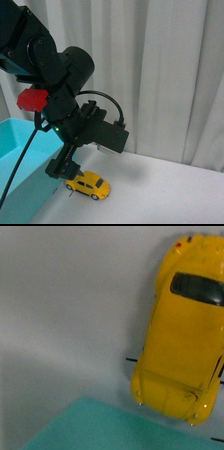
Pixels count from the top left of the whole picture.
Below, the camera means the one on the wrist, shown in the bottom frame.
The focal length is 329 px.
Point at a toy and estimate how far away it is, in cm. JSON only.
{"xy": [194, 324], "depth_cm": 15.4}
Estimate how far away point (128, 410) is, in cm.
22.9
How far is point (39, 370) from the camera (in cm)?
25.9
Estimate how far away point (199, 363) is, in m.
0.157
